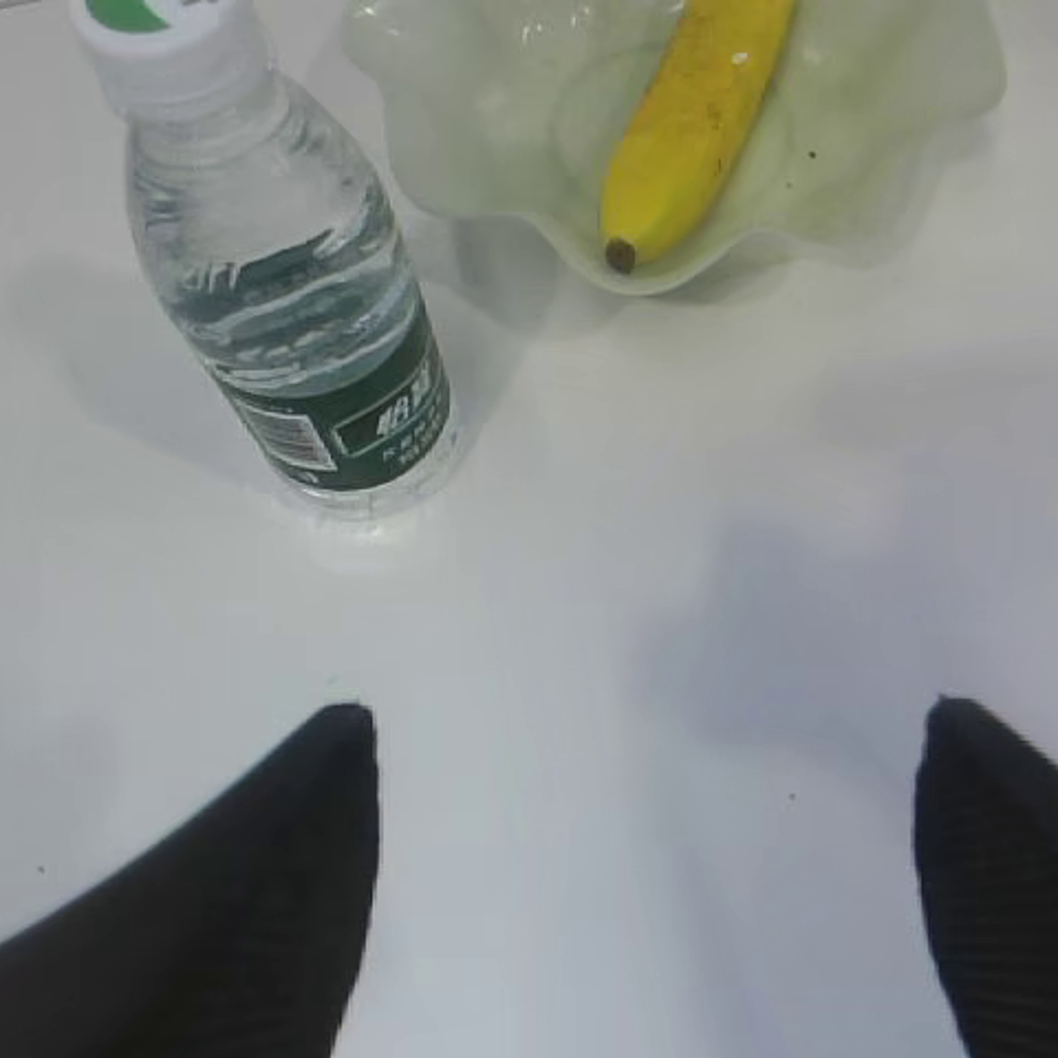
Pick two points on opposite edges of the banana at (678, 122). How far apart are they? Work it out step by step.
True span ≈ 3.7 cm
Edges: (642, 104), (739, 152)
Span in the image = √((739 - 642)² + (152 - 104)²) = 108 px
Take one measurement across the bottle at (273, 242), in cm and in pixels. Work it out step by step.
True span ≈ 5.6 cm
Edges: (150, 283), (388, 204)
Span in the image = √((388 - 150)² + (283 - 204)²) = 251 px
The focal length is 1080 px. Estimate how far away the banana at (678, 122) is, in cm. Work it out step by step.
Depth = focal length × true span / span in the image = 1080 × 3.7 / 108 = 37.0 cm
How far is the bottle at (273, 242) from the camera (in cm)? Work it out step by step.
Depth = focal length × true span / span in the image = 1080 × 5.6 / 251 = 24.1 cm
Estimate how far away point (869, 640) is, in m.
0.325
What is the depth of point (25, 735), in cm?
31.5
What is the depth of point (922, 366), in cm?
36.9
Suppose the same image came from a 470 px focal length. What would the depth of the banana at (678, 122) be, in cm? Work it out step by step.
Depth = focal length × true span / span in the image = 470 × 3.7 / 108 = 16.1 cm
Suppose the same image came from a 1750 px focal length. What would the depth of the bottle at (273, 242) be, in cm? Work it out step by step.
Depth = focal length × true span / span in the image = 1750 × 5.6 / 251 = 39.0 cm
